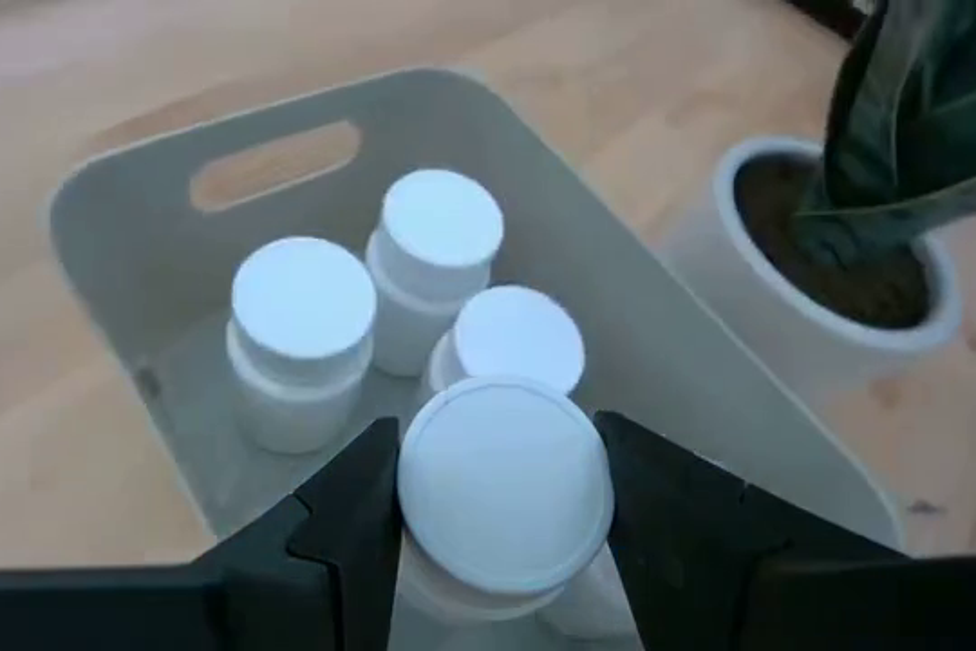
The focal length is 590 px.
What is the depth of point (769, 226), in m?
0.208
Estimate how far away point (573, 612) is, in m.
0.171
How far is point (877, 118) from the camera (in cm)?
16.3
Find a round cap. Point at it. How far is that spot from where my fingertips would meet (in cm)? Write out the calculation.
Where the fingertips would meet: pixel (492, 434), depth ≈ 11.0 cm
Round cap: pixel (503, 476), depth ≈ 9.6 cm
Ahead = object depth − fingertip depth = 9.6 − 11.0 = -1.4 cm
Right of the fingertips ≈ 0.1 cm
Down from the fingertips ≈ 0.5 cm
Distance = √(ahead² + right² + down²) = √((-1.4)² + 0.1² + 0.5²) = 1.5 cm
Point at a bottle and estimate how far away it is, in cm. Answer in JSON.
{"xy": [299, 342], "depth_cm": 14.0}
